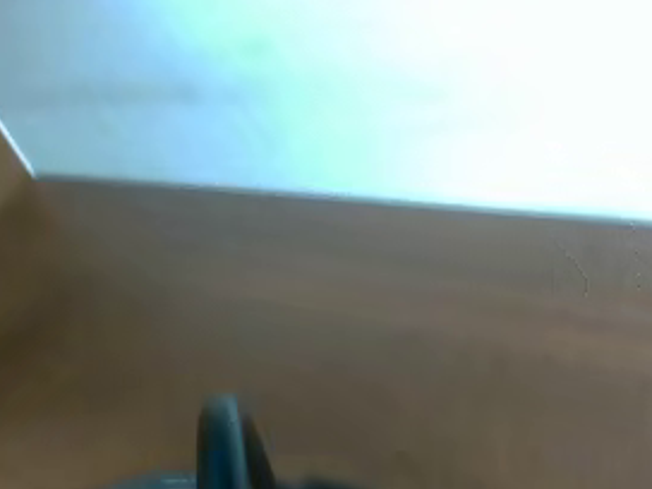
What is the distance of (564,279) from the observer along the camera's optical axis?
0.61 m

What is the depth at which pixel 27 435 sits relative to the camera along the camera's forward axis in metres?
0.67

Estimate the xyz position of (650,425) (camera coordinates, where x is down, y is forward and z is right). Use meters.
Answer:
(0.110, 0.495, 0.195)

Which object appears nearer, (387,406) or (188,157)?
(387,406)

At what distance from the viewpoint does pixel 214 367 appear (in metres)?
0.66

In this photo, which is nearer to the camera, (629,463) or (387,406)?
(629,463)

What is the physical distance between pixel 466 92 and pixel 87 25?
0.42m

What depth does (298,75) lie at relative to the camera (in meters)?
0.70

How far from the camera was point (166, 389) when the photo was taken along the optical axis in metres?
0.66

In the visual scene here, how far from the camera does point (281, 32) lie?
68.1cm

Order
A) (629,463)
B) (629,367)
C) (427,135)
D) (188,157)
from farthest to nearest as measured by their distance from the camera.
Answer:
1. (188,157)
2. (427,135)
3. (629,367)
4. (629,463)

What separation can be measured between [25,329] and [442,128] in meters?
0.47

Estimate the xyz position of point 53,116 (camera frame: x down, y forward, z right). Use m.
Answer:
(-0.165, 0.968, -0.350)

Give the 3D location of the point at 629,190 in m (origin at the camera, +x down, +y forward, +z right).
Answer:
(-0.040, 0.620, 0.226)

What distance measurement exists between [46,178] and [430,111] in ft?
2.11

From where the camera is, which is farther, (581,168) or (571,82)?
(581,168)

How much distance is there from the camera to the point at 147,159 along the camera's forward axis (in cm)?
92.9

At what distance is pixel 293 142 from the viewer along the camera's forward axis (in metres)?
0.77

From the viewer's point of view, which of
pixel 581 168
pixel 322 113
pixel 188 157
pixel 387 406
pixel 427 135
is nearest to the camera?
pixel 387 406

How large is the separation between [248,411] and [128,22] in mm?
416

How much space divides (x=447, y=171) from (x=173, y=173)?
14.24 inches

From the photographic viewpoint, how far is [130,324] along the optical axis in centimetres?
74.6

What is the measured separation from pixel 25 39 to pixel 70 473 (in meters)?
0.53
